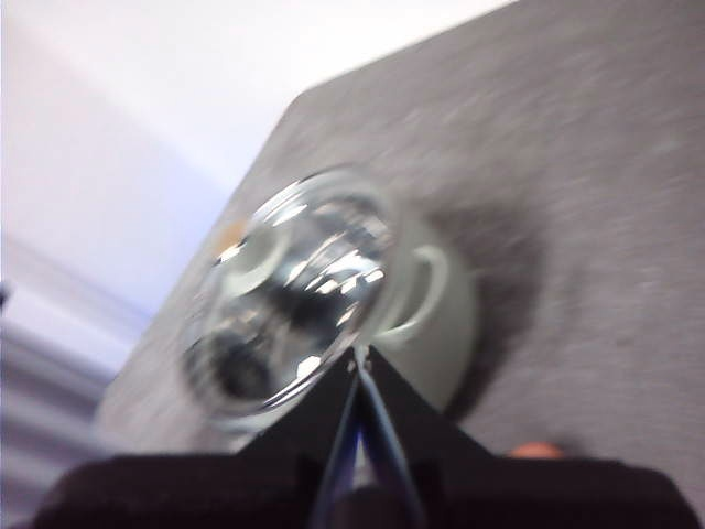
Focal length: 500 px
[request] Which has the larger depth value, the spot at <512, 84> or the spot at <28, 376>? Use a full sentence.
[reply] Of the spot at <512, 84> and the spot at <28, 376>, the one farther from the camera is the spot at <28, 376>.
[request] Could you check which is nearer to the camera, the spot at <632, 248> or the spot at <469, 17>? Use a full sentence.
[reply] In the depth comparison of the spot at <632, 248> and the spot at <469, 17>, the closer one is the spot at <632, 248>.
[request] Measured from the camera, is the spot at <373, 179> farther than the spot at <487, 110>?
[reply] no
